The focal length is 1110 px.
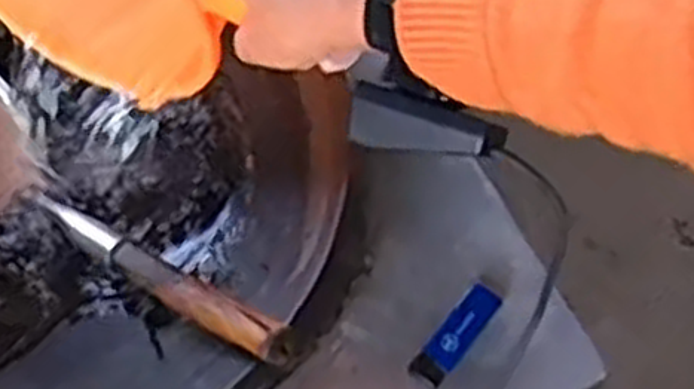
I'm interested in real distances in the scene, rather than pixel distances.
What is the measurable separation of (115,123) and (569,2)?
44.3 centimetres

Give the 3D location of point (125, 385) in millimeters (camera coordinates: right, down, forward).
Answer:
(-137, 118, 680)

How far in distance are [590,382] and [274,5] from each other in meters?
0.349

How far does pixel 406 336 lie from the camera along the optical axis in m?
0.732

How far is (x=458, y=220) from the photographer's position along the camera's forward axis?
0.764m

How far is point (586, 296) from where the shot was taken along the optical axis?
1.388 m

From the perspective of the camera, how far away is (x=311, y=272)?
26.51 inches

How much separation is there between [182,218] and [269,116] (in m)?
0.095

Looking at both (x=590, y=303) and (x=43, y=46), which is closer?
(x=43, y=46)

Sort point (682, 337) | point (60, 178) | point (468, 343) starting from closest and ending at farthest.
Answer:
1. point (468, 343)
2. point (60, 178)
3. point (682, 337)

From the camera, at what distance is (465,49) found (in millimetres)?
455

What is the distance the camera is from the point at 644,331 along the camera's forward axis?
1.366m

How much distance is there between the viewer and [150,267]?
691mm

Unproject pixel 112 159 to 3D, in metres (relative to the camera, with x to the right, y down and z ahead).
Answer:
(-0.167, -0.025, 0.787)

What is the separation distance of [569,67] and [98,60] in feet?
1.390

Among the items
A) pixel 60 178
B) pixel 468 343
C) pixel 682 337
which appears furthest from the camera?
pixel 682 337

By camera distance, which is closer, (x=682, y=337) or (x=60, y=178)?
(x=60, y=178)

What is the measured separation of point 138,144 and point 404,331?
228 millimetres

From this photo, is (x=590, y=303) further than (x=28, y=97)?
Yes

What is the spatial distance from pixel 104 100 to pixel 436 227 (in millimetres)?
249

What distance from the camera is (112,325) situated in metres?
0.744

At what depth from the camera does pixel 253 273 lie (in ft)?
2.336

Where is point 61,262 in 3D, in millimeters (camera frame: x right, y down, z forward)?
(-201, 48, 776)
